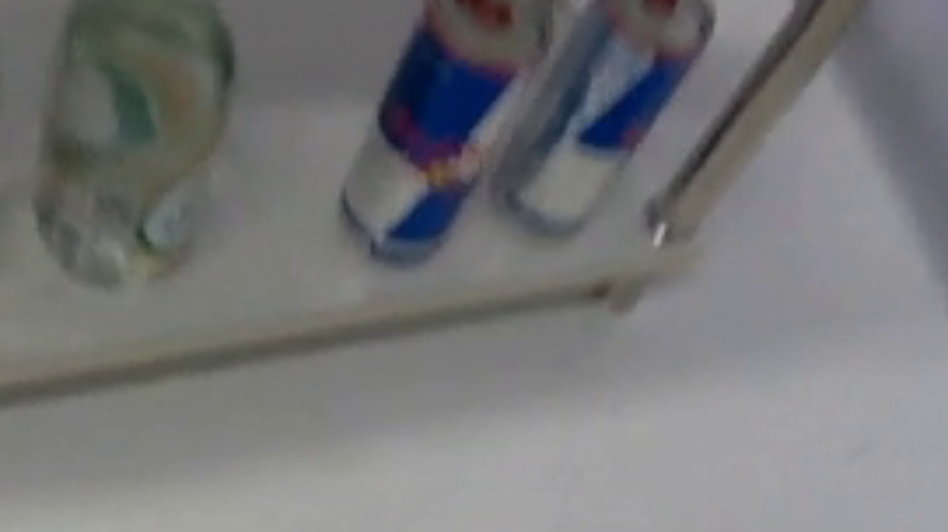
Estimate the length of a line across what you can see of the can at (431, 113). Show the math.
Physical size ≈ 4.9 cm
Opposite edges: (387, 93), (499, 143)
Size in the image = √((499 - 387)² + (143 - 93)²) = 123 px
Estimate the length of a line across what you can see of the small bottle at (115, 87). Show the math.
Physical size ≈ 6.1 cm
Opposite edges: (54, 76), (225, 108)
Size in the image = √((225 - 54)² + (108 - 76)²) = 174 px
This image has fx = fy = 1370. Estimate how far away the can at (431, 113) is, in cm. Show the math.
Depth = focal length · physical size / size in the image = 1370 · 4.9 / 123 = 54.6 cm
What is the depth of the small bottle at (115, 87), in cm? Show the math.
Depth = focal length · physical size / size in the image = 1370 · 6.1 / 174 = 48.0 cm
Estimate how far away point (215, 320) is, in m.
0.575
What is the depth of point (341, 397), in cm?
65.6
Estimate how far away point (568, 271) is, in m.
0.663
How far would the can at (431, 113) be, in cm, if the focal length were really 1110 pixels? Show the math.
Depth = focal length · physical size / size in the image = 1110 · 4.9 / 123 = 44.2 cm
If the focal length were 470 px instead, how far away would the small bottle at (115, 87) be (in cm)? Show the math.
Depth = focal length · physical size / size in the image = 470 · 6.1 / 174 = 16.5 cm
